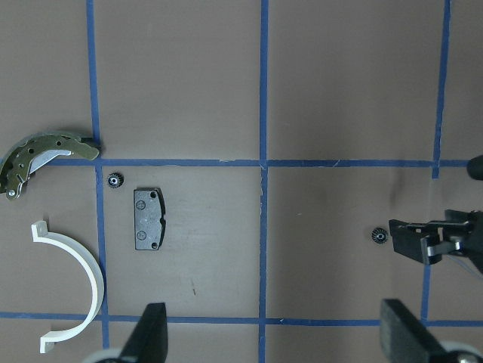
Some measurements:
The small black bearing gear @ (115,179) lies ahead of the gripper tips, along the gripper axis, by 349 mm.
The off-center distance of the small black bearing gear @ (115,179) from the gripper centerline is 201 mm left.
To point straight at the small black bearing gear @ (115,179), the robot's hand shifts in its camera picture up.
